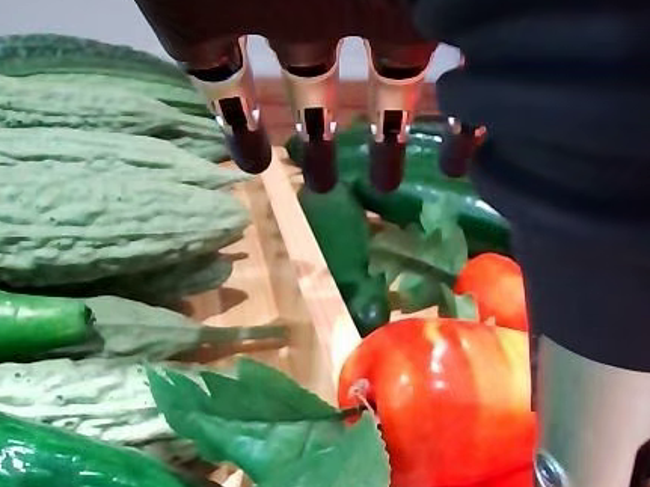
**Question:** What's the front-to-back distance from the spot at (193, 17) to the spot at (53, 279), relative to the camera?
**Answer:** 0.118 m.

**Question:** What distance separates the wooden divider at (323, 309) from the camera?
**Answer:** 0.213 m.

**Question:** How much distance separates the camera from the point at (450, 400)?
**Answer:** 0.127 m.

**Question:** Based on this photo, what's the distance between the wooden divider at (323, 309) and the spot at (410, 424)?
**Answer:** 0.094 m.

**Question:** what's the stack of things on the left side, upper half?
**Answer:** bumpy green bitter gourds

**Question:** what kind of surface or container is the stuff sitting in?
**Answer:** a wooden crate or tray with a divider

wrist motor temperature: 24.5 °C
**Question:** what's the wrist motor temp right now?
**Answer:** The wrist motor is at 24.5 °C.

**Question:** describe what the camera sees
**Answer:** A dark robotic hand hangs over a wooden tray of bumpy green gourds, other green vegetables, leaves and shiny red-orange produce.

